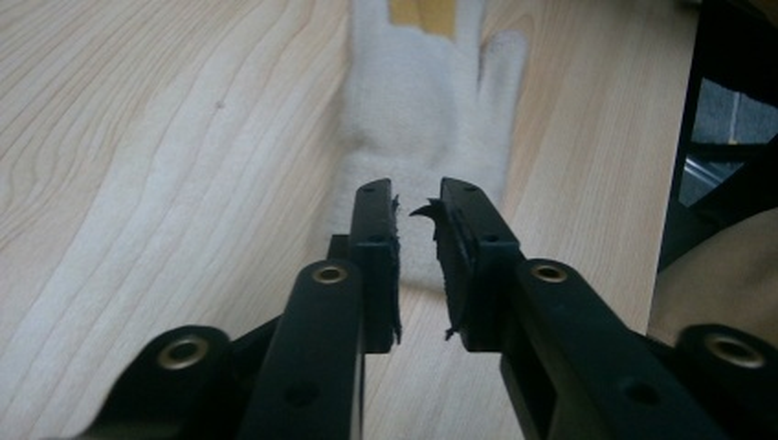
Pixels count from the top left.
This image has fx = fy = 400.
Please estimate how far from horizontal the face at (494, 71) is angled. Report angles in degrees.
12

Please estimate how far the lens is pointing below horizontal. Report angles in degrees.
65

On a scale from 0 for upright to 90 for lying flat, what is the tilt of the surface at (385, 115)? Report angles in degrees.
74

